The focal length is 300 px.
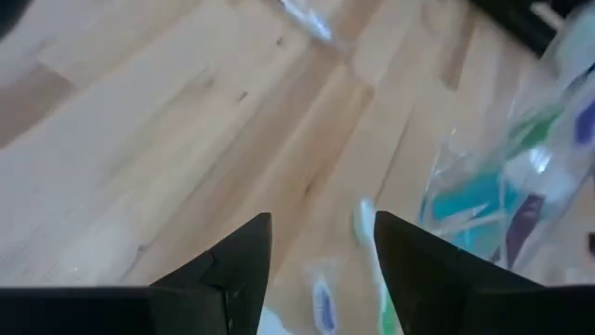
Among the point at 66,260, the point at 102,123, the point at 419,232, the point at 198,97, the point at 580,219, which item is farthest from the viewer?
the point at 580,219

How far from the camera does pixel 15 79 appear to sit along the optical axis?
7.35 inches

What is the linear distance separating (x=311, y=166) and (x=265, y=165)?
3.9cm

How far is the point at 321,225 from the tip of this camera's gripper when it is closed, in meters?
0.119

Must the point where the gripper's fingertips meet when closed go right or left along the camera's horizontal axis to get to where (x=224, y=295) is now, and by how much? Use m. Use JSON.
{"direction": "left", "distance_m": 0.024}

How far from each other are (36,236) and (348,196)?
201 mm

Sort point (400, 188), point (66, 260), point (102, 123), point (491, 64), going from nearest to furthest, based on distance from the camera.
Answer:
point (66, 260) → point (102, 123) → point (400, 188) → point (491, 64)

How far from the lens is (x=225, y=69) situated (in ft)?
0.818

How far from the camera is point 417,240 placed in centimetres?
8.0

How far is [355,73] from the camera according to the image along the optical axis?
1.008 ft

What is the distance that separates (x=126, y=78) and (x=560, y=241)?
0.447 m

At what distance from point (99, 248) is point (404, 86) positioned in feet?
1.020

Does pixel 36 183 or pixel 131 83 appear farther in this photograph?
pixel 131 83

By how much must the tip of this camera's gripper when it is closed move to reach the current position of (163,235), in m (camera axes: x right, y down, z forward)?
(-0.094, 0.021, 0.075)

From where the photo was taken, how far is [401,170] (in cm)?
27.8

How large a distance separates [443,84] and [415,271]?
341mm

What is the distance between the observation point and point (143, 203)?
0.187 metres

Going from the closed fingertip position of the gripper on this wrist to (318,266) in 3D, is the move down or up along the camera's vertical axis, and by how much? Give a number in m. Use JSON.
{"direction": "down", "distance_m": 0.049}

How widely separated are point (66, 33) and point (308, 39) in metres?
0.199

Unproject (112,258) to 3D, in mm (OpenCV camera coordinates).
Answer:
(-106, 50, 170)

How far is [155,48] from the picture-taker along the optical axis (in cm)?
23.3

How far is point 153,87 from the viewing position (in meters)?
0.220

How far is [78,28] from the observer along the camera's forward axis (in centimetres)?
21.5

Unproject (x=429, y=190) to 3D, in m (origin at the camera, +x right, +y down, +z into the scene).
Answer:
(0.122, 0.019, 0.282)

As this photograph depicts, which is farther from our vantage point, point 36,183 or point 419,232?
point 36,183

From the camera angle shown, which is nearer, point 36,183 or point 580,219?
point 36,183

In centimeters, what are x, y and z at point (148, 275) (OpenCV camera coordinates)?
(-8.7, 6.1, 17.3)
